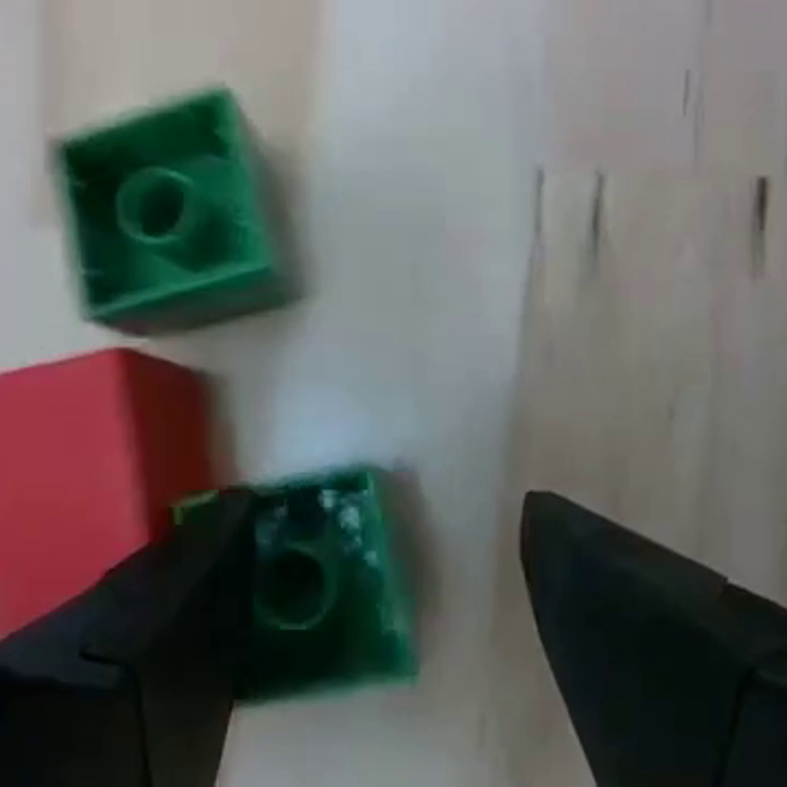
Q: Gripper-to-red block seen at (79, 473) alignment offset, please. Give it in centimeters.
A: left by 4.7, up by 0.9
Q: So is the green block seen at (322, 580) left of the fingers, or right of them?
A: left
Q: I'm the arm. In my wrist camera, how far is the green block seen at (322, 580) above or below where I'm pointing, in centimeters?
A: down by 0.7
